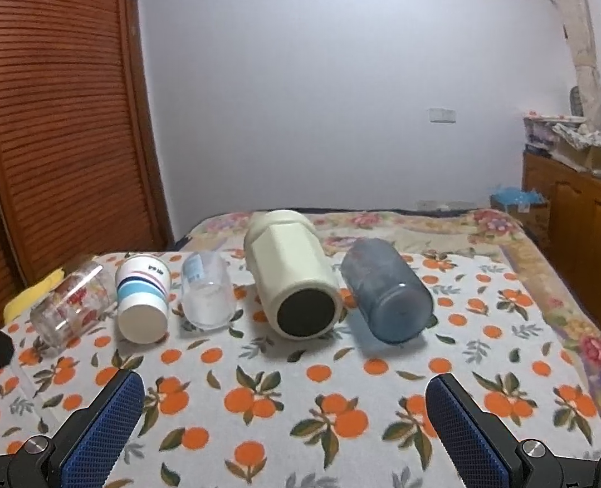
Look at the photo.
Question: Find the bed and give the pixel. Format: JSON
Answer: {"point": [406, 407]}

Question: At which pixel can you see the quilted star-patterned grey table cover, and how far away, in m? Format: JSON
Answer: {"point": null, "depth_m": null}

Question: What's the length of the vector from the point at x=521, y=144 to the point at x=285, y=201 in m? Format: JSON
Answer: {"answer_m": 1.71}

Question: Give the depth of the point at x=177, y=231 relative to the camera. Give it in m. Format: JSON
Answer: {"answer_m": 2.57}

